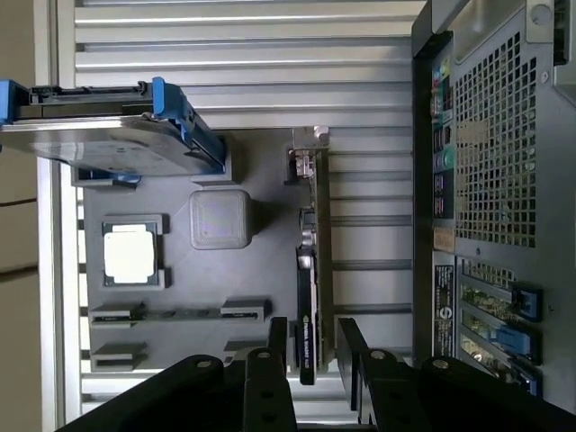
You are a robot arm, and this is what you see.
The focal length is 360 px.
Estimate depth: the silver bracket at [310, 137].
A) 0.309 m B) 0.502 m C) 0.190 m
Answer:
C
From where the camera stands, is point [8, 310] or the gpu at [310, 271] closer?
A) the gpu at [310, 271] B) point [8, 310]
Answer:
A
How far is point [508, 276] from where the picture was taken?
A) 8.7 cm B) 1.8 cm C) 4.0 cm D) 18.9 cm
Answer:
D
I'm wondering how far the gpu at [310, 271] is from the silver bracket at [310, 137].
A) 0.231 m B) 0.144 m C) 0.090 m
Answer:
C
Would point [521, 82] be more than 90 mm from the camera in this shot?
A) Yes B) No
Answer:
A
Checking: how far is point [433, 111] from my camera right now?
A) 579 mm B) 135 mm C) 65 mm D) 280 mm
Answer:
D
